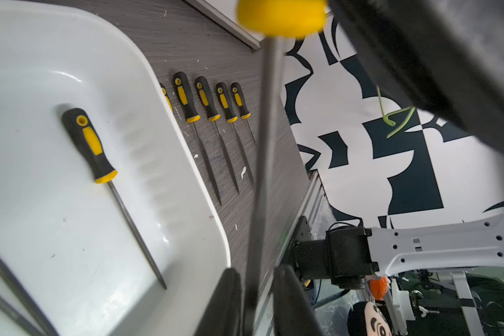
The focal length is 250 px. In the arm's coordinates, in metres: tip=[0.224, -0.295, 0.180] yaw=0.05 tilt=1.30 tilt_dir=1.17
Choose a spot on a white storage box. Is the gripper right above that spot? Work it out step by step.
White storage box: pixel (5, 73)
Going straight down, the gripper lands at: (51, 298)
Offset right in the picture ≈ -0.083 m
Offset up in the picture ≈ 0.124 m
Picture right, in the arm's axes = (cos(yaw), sin(yaw)) = (cos(0.05), sin(0.05)) = (0.999, 0.050)
Picture up, in the arm's axes = (-sin(yaw), cos(yaw)) = (-0.050, 0.999)
Move = offset right * picture right + offset up * picture up = -0.083 * (0.999, 0.050) + 0.124 * (-0.050, 0.999) = (-0.089, 0.120) m
Goal = tip + move = (0.224, -0.295) + (-0.089, 0.120) = (0.135, -0.175) m
Distance to move = sqrt((-0.089)^2 + 0.120^2) = 0.149 m
Lined up (within 0.02 m)? 0.149 >= 0.02, so no
